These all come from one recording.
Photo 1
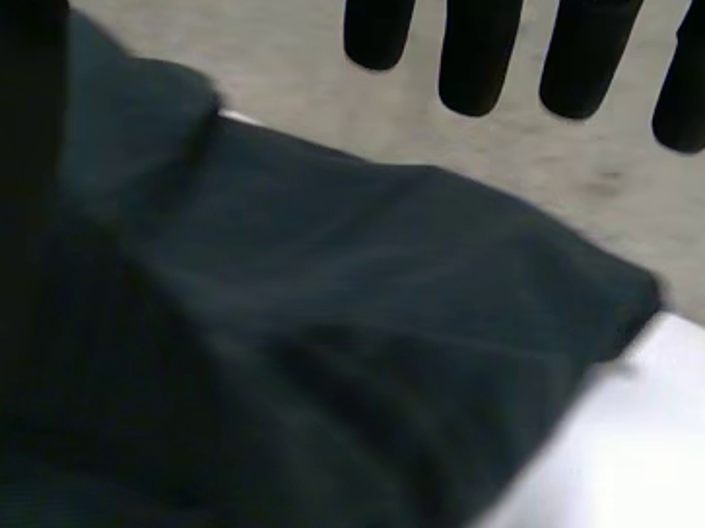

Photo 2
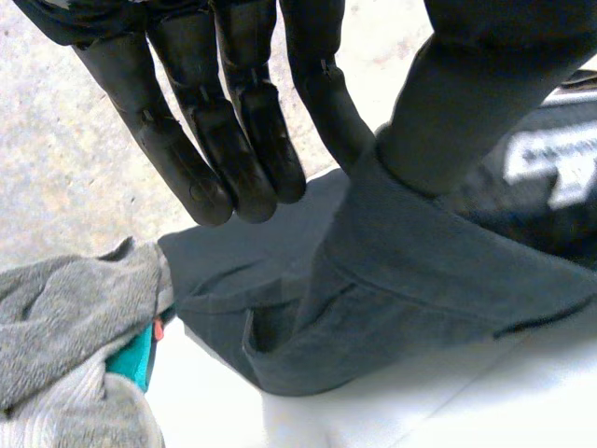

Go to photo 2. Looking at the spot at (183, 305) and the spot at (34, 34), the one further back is the spot at (34, 34).
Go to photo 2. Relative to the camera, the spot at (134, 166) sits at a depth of 24.3 in.
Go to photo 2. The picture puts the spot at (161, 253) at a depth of 16.6 in.
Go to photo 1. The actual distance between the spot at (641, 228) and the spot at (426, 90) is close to 8.3 in.
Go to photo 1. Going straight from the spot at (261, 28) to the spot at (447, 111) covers 7.8 in.
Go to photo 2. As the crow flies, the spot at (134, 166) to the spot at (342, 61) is 17.3 in.
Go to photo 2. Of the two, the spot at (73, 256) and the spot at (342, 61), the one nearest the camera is the spot at (73, 256).
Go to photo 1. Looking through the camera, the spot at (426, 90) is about 26.1 in away.
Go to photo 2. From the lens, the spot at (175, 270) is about 15.0 in away.
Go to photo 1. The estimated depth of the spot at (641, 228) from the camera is 23.8 in.
